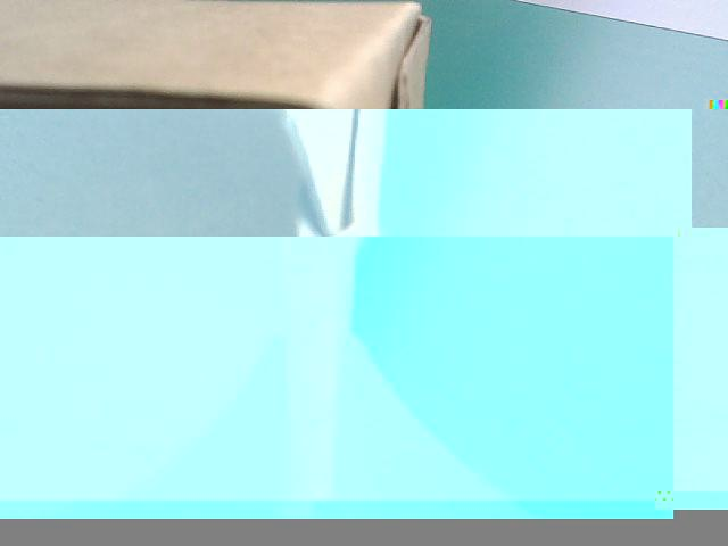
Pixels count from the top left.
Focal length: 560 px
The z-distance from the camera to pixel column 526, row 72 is 416 mm.
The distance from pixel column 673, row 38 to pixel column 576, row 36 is 73 mm.
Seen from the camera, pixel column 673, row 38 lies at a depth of 439 mm.
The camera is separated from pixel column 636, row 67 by 417 mm.
